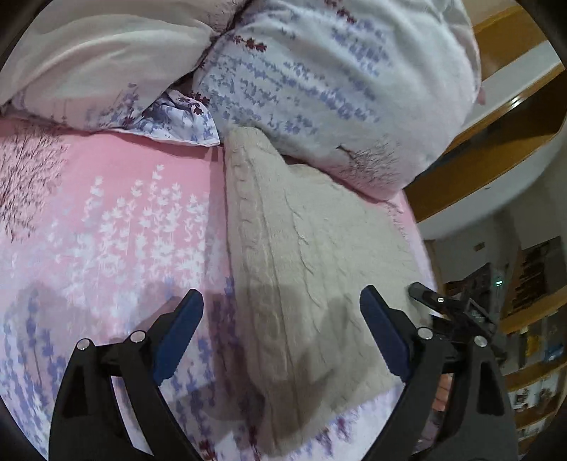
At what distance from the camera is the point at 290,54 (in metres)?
0.138

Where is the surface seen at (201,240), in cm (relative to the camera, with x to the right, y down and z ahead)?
(-5.6, 0.7, 14.3)

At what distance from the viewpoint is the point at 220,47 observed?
13.6 centimetres

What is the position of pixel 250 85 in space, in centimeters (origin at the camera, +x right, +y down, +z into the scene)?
(-2.7, -12.1, 15.2)

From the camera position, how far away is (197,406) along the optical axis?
92mm

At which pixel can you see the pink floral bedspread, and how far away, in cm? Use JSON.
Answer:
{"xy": [106, 227], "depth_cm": 10.3}

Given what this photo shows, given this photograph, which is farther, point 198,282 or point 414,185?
point 414,185

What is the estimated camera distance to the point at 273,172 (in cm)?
15.2

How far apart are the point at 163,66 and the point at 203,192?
0.356 ft

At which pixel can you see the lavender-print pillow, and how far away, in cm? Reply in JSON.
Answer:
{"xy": [337, 89], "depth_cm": 16.5}

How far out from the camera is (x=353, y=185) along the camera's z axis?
307 millimetres

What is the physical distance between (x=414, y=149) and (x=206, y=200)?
26.9 cm

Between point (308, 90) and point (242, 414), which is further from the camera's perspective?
point (308, 90)

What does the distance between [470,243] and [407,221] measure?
300.2 centimetres

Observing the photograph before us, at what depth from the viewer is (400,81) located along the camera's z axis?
0.161 metres

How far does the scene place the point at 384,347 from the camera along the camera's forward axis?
8.1 cm

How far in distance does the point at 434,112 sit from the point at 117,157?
13.47 inches

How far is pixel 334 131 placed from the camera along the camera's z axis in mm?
200

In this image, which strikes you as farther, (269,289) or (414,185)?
(414,185)
